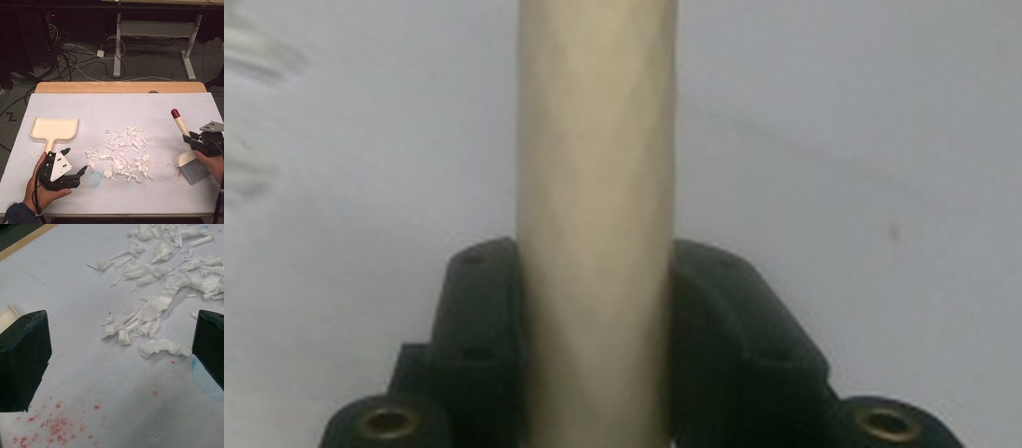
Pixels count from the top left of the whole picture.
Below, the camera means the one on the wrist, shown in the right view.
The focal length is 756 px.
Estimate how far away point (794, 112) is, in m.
0.221
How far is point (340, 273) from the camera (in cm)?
18.3
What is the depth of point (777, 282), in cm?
18.6
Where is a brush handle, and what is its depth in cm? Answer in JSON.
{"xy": [597, 130], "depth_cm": 9.4}
